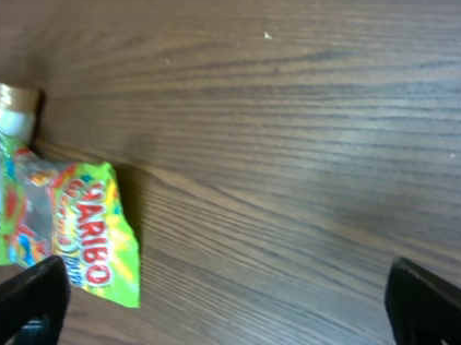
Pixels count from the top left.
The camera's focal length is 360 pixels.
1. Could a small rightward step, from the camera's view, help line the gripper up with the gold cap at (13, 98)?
No
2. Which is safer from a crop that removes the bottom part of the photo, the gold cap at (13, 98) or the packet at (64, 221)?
The gold cap
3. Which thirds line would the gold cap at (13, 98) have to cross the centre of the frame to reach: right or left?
Right
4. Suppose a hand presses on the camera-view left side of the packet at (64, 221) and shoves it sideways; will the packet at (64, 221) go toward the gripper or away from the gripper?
Toward the gripper
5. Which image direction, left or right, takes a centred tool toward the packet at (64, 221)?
Left
